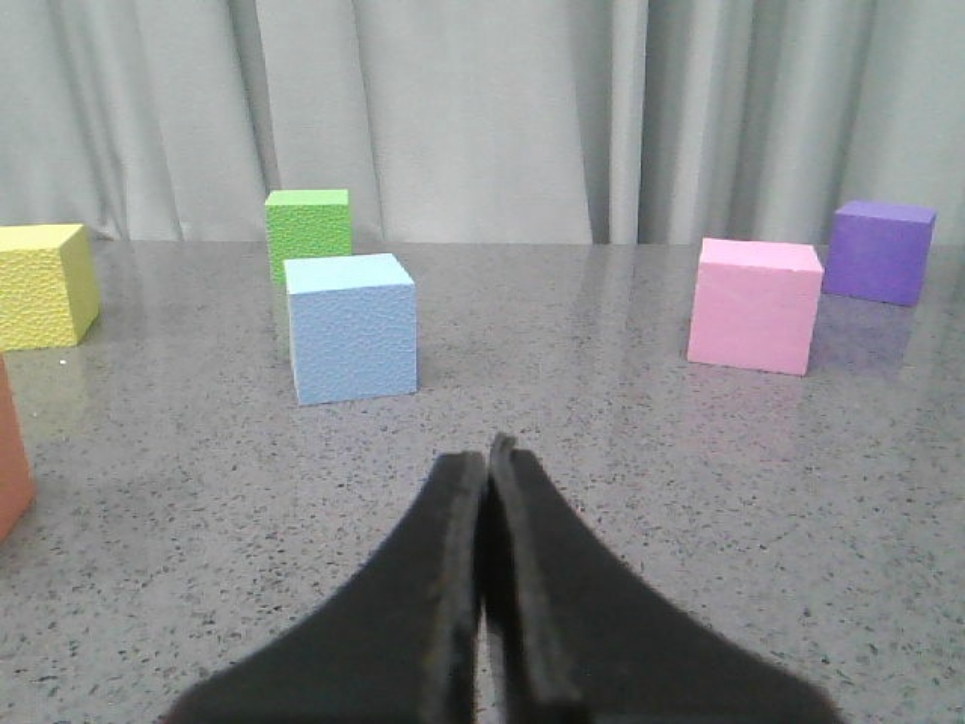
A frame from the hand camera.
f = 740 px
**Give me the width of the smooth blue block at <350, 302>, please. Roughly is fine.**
61 millimetres

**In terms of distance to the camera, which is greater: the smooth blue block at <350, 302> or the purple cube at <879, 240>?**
the purple cube

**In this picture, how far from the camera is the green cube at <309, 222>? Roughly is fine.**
550 millimetres

